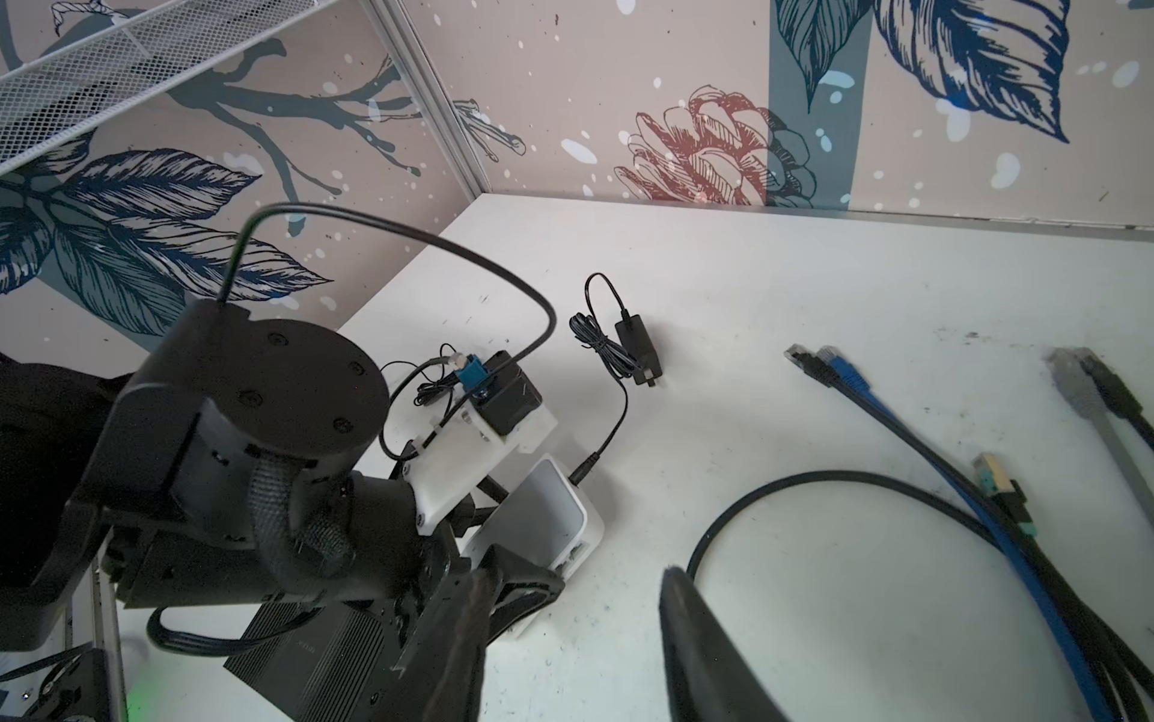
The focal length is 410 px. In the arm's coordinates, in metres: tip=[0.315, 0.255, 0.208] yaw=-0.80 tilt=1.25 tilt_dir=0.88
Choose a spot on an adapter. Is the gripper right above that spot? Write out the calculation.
Adapter: pixel (638, 349)
Going straight down, the gripper lands at: (676, 696)
Gap right in the picture ≈ 0.011 m (measured in the arm's xy plane; from this camera angle, the point appears left of the landing spot)
Gap up in the picture ≈ 0.218 m
Picture right, in the arm's axes = (cos(yaw), sin(yaw)) = (cos(-0.80), sin(-0.80)) = (0.697, -0.717)
Picture up, in the arm's axes = (-sin(yaw), cos(yaw)) = (0.717, 0.697)
Move = gap right · picture right + gap up · picture up = 0.011 · (0.697, -0.717) + 0.218 · (0.717, 0.697) = (0.164, 0.144) m
Goal = tip + move = (0.315, 0.255) + (0.164, 0.144) = (0.479, 0.399) m
Distance to move = √(0.164² + 0.144²) = 0.218 m
Lined up (within 0.02 m)? 0.218 ≥ 0.02, so no
